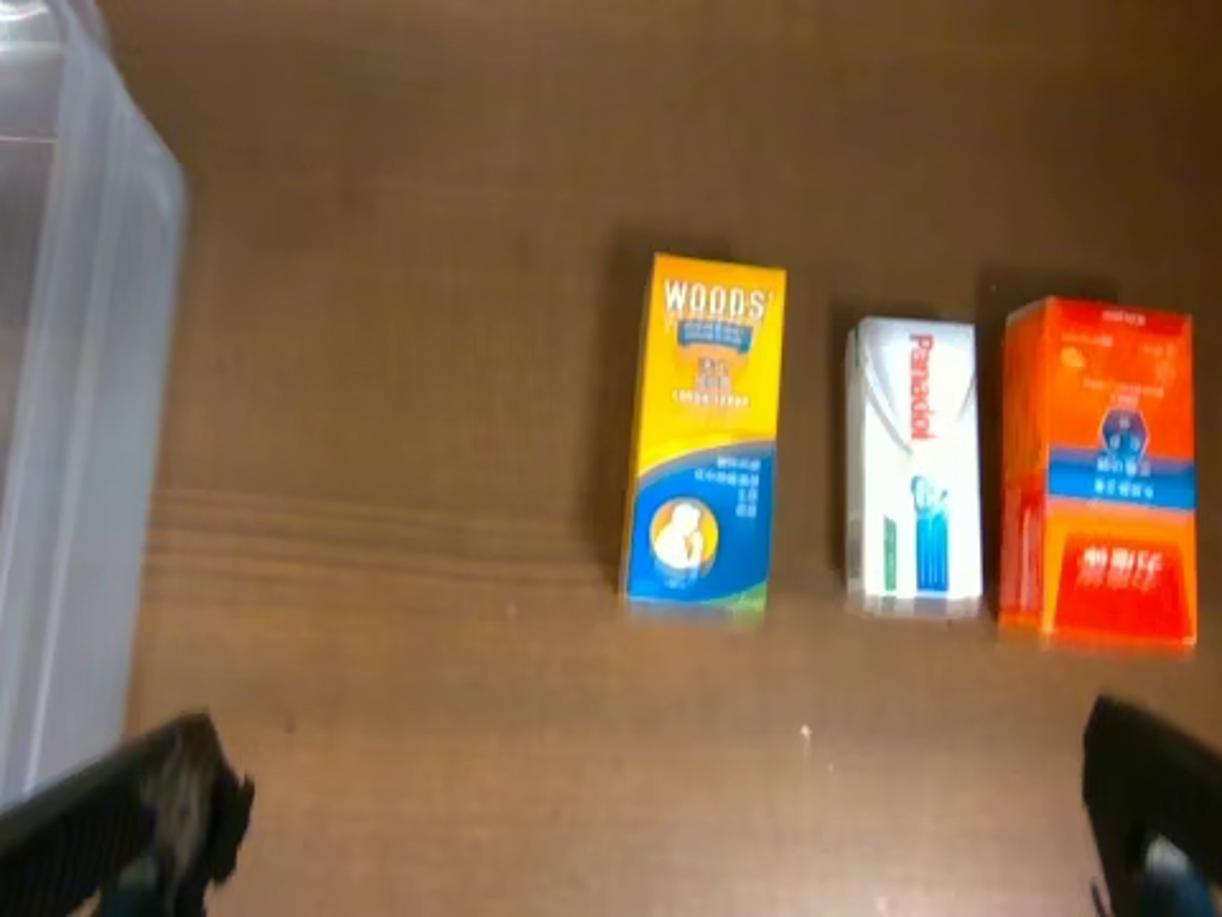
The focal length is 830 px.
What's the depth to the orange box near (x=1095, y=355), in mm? around 357 mm
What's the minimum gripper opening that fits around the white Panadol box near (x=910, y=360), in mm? around 55 mm
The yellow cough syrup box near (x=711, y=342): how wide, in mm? around 58 mm
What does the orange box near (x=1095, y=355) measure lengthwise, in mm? around 145 mm
